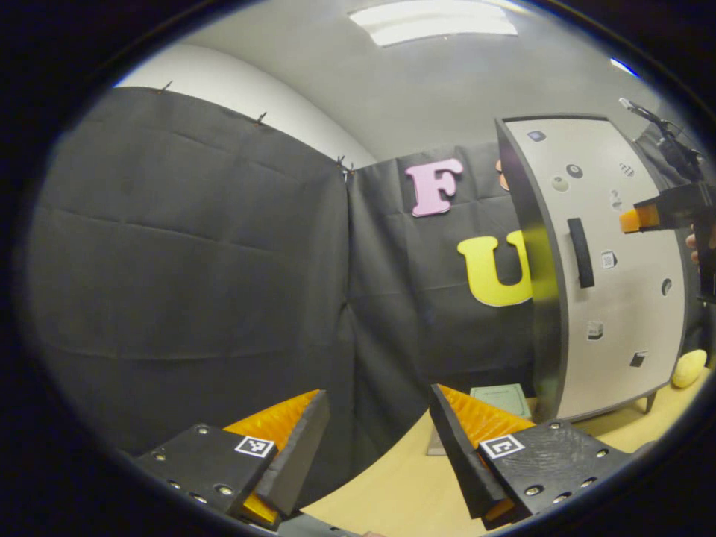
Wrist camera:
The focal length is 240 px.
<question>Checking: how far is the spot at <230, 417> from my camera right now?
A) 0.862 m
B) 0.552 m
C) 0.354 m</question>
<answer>B)</answer>
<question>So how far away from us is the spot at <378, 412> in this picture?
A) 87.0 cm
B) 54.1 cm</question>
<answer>A)</answer>
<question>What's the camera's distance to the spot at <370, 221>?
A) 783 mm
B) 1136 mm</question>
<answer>B)</answer>
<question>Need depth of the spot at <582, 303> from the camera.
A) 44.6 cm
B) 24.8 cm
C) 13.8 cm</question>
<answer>B)</answer>
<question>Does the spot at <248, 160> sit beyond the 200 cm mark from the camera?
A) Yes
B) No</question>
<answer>B)</answer>
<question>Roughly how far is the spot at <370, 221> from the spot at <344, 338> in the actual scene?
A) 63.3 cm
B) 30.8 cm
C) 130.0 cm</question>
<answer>A)</answer>
